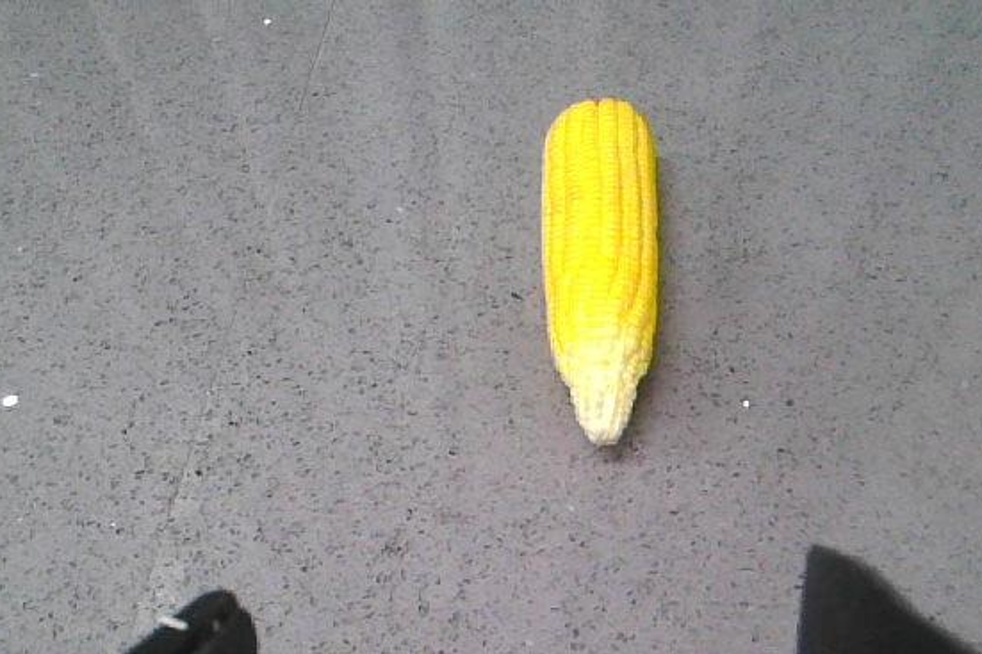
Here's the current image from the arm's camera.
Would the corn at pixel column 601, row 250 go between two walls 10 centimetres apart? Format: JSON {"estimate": true}
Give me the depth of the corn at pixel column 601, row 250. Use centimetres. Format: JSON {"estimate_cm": 34.5}
